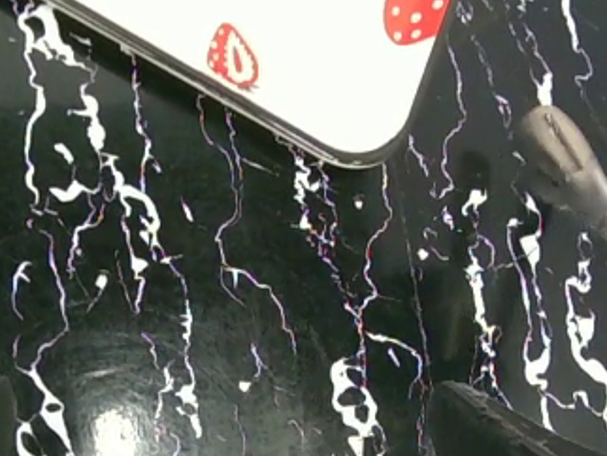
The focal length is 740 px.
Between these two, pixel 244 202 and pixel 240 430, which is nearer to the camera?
pixel 240 430

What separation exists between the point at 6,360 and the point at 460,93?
1.044ft

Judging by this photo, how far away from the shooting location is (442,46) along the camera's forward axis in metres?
0.480

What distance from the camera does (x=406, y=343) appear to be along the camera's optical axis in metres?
0.422

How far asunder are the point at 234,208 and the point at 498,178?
0.179m

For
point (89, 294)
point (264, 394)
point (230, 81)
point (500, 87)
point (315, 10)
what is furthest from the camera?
point (500, 87)

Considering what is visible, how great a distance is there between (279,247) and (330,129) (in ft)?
0.244

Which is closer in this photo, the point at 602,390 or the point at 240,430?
the point at 240,430

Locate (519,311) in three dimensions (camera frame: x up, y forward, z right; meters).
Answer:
(-0.052, 0.461, 0.131)

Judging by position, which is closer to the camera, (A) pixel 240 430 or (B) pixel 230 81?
(A) pixel 240 430

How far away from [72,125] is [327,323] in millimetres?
170

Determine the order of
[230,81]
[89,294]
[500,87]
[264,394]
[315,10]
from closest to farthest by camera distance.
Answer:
1. [89,294]
2. [264,394]
3. [230,81]
4. [315,10]
5. [500,87]

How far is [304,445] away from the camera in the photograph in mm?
380

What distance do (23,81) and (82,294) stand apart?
4.42 inches

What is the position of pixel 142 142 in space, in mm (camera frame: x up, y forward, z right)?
(45, 386, -85)

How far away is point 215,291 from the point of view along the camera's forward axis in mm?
382

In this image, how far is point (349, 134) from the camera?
1.400 ft

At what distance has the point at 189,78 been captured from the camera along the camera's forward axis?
0.391 meters

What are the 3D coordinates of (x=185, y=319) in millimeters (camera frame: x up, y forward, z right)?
(-47, 371, -61)

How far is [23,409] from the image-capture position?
32.6 cm

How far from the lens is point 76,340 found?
1.131 ft

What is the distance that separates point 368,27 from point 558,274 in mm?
194

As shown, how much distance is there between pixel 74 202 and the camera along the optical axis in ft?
1.189
